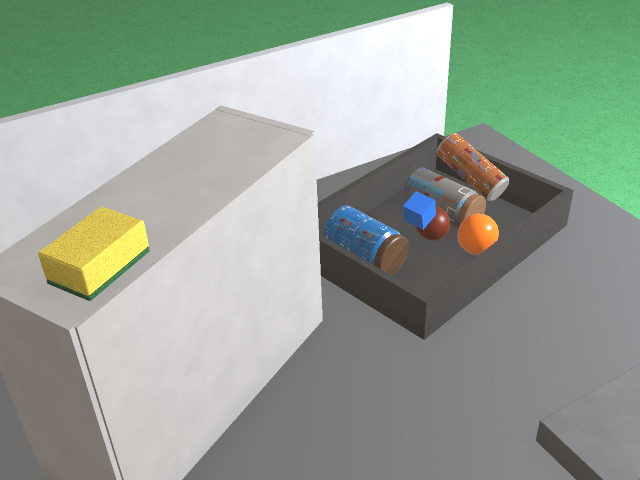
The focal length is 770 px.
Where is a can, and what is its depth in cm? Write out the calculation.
Pixel: (472, 166)
Endpoints: (442, 140), (501, 192)
Apparent span = sqrt((501 - 442)^2 + (192 - 140)^2) = 79 px
Real span: about 14.0 cm
Depth = focal length * real span / apparent span = 770 * 14.0 / 79 = 136.5 cm
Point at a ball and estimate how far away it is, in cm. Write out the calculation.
Pixel: (436, 226)
Endpoints: (423, 237), (446, 215)
Apparent span = sqrt((446 - 423)^2 + (237 - 215)^2) = 32 px
Real span: about 5.4 cm
Depth = focal length * real span / apparent span = 770 * 5.4 / 32 = 129.9 cm
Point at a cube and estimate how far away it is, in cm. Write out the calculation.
Pixel: (419, 210)
Endpoints: (405, 203), (433, 217)
Apparent span = sqrt((433 - 405)^2 + (217 - 203)^2) = 31 px
Real span: about 5.3 cm
Depth = focal length * real span / apparent span = 770 * 5.3 / 31 = 131.6 cm
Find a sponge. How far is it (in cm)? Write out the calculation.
Pixel: (94, 253)
Endpoints: (52, 285), (139, 220)
Apparent span = sqrt((139 - 52)^2 + (285 - 220)^2) = 109 px
Real span: about 10.7 cm
Depth = focal length * real span / apparent span = 770 * 10.7 / 109 = 75.6 cm
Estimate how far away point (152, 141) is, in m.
1.464
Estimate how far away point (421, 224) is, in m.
1.290
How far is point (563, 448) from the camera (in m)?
0.957
